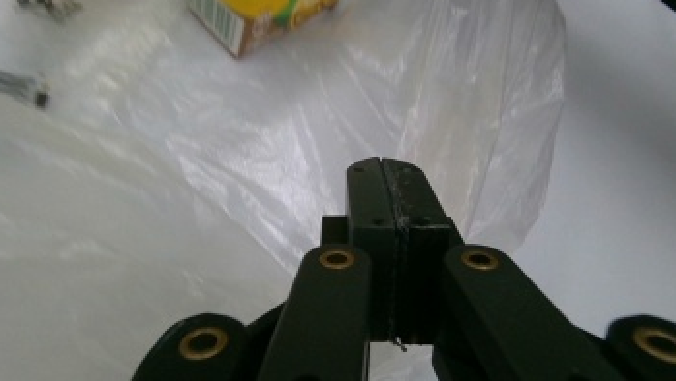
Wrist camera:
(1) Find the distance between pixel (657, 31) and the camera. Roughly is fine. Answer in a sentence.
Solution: The depth is 29 cm.
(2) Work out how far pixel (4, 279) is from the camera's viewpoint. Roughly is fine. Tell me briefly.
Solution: About 12 cm from the camera.
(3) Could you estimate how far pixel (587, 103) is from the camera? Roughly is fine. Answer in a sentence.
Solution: I'd estimate 24 cm.
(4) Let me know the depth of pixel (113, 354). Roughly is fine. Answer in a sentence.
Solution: Its depth is about 12 cm.
